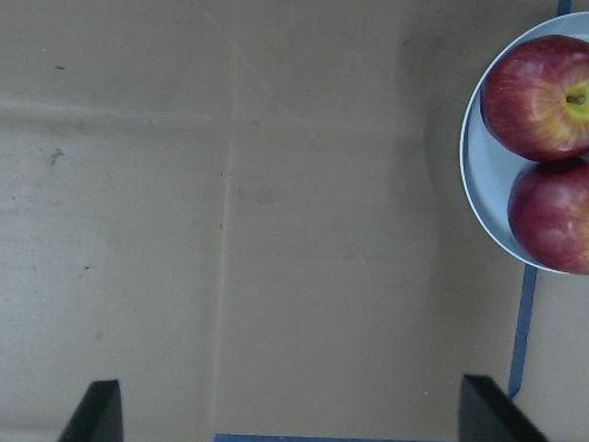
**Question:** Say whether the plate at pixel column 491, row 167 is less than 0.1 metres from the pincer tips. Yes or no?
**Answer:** no

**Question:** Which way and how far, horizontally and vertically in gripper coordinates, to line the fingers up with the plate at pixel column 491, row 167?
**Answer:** right by 0.162 metres, then up by 0.051 metres

